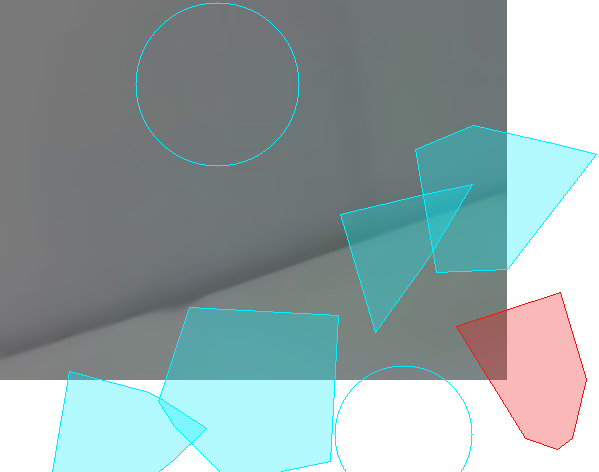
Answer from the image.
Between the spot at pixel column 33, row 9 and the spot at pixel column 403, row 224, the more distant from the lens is the spot at pixel column 403, row 224.
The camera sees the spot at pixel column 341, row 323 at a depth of 817mm.
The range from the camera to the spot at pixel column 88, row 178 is 921mm.
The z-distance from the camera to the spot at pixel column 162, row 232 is 959mm.
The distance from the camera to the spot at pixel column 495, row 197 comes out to 1154mm.
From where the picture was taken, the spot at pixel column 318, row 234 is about 1044mm away.
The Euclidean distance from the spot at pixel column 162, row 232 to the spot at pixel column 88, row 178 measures 83mm.
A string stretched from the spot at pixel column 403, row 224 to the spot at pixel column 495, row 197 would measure 124mm.
